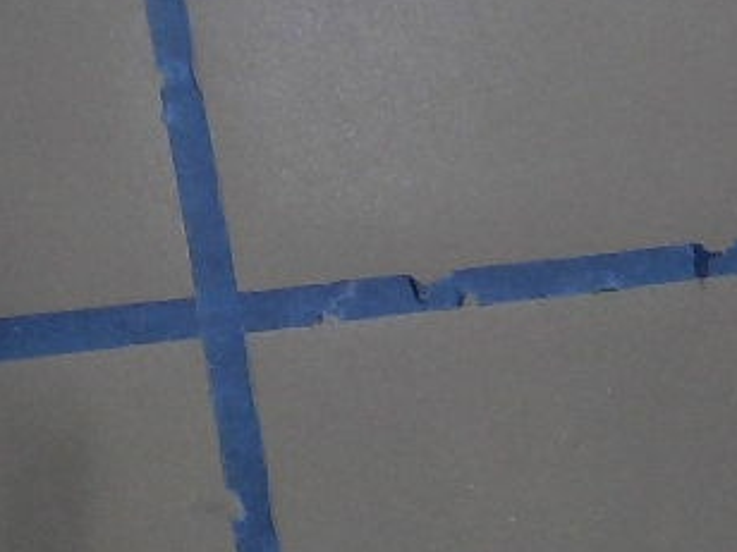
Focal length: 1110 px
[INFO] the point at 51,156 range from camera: 258 mm
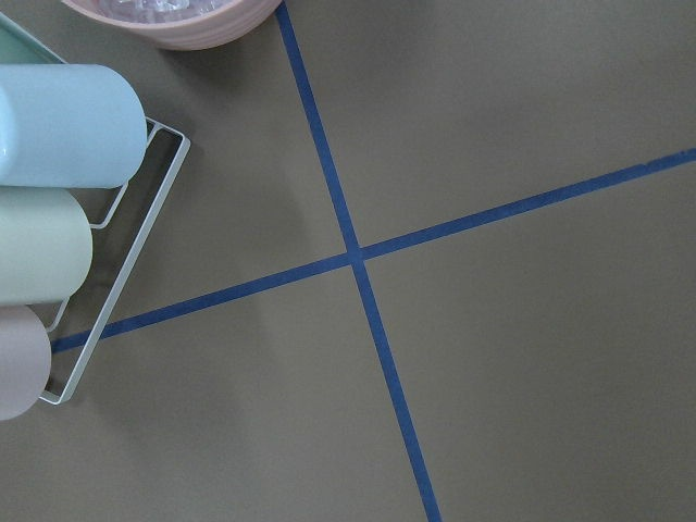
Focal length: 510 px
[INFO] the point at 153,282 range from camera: 400 mm
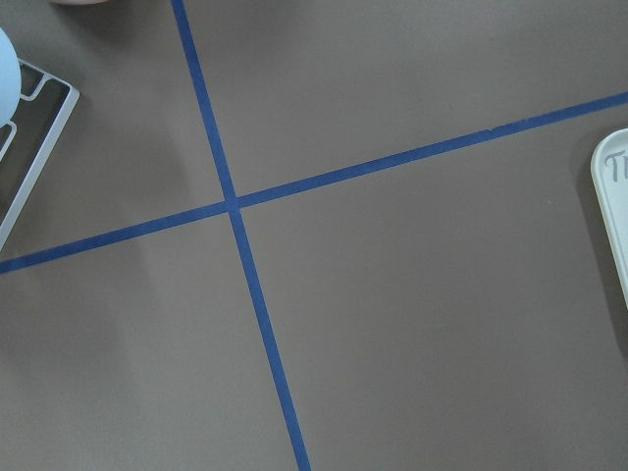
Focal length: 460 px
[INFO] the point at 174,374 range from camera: 379 mm
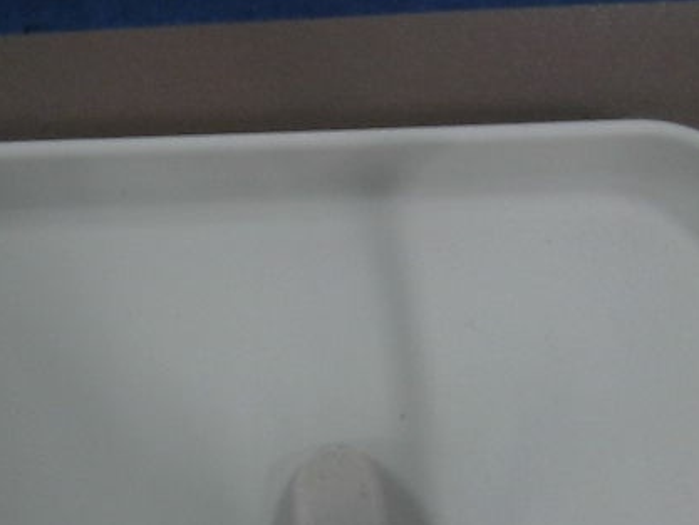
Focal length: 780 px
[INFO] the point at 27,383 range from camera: 152 mm
